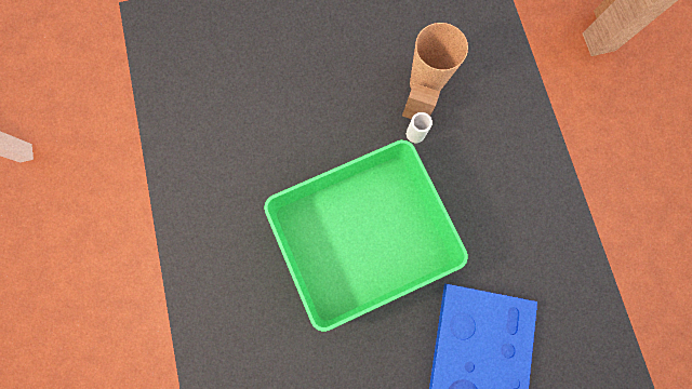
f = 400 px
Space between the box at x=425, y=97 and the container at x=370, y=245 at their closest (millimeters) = 78
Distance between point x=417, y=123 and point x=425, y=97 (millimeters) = 72
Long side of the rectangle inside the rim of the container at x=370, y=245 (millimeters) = 251
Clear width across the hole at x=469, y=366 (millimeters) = 17
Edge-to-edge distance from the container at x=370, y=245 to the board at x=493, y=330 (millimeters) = 22
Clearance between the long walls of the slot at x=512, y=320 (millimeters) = 19
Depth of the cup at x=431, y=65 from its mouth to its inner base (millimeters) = 125
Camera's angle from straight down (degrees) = 11
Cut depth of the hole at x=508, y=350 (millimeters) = 6
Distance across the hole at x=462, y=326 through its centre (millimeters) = 43
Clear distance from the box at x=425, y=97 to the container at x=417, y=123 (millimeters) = 7
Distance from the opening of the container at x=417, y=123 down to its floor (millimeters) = 53
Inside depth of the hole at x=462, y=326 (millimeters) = 4
